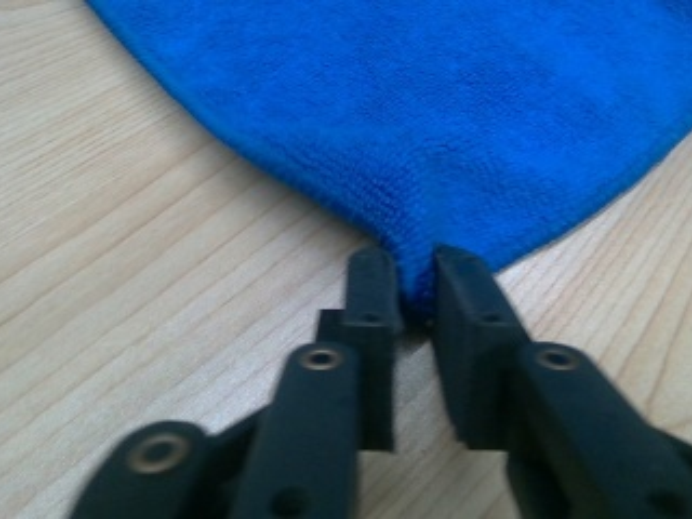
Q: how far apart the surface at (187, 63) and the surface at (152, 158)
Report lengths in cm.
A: Approx. 3.1 centimetres
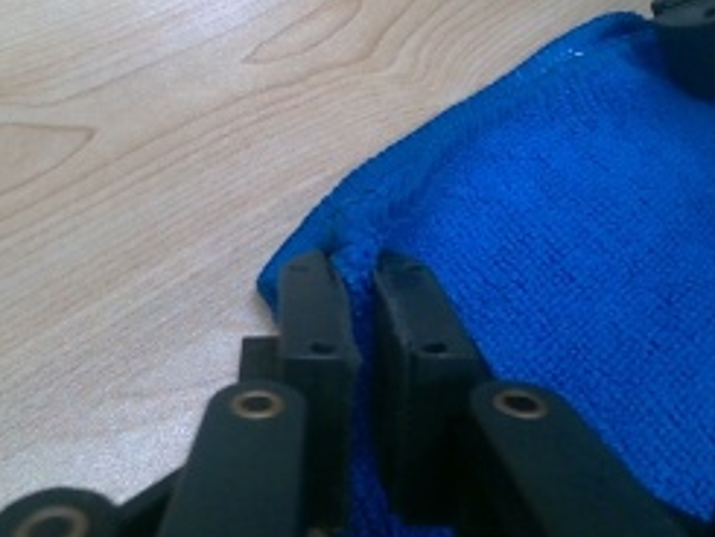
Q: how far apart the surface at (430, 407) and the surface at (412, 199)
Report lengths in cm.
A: Approx. 4.3 centimetres
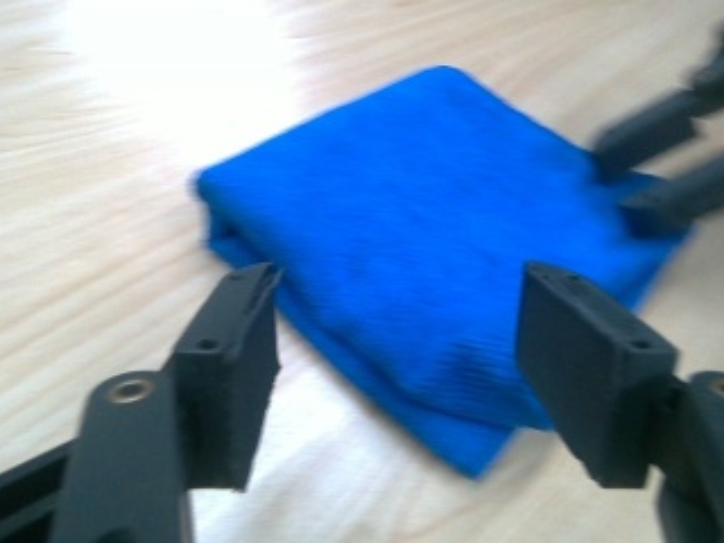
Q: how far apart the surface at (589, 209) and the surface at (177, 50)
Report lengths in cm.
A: Approx. 23.3 centimetres
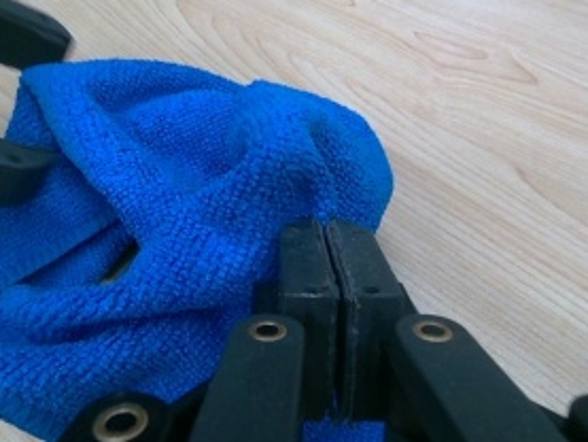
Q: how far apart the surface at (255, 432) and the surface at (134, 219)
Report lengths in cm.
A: Approx. 6.3 centimetres
